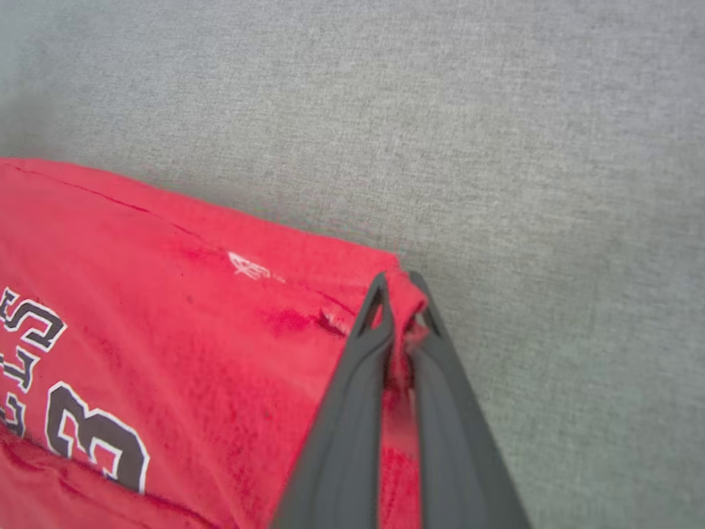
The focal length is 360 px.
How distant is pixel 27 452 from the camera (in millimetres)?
214

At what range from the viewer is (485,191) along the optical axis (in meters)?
0.146

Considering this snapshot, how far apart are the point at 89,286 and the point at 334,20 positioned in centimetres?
19.9

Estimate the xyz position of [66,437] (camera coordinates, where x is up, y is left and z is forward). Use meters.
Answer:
(-0.094, 0.155, 0.205)

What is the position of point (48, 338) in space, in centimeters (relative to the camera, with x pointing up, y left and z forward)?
(-4.3, 17.5, 22.1)

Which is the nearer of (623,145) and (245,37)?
(623,145)

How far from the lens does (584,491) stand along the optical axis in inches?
4.67

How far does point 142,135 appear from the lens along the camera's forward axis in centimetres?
22.5

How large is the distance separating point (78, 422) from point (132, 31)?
0.249 meters

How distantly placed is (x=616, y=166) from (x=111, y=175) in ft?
0.833

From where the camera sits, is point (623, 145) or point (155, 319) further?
point (155, 319)

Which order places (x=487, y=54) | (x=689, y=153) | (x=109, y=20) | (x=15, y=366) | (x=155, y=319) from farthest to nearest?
1. (x=109, y=20)
2. (x=15, y=366)
3. (x=155, y=319)
4. (x=487, y=54)
5. (x=689, y=153)

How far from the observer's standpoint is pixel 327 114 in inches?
7.12

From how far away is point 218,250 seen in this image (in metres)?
0.184

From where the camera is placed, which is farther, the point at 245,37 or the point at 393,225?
the point at 245,37

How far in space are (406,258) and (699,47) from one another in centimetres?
15.2

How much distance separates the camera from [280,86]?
0.195 metres

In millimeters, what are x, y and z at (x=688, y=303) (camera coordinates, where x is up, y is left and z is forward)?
(-14, -121, 114)

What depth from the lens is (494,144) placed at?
0.148 m

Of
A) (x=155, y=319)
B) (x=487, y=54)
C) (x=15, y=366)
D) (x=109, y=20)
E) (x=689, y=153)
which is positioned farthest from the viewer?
(x=109, y=20)

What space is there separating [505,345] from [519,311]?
14 mm

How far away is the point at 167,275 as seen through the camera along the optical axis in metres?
0.193

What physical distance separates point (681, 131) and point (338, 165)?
144mm
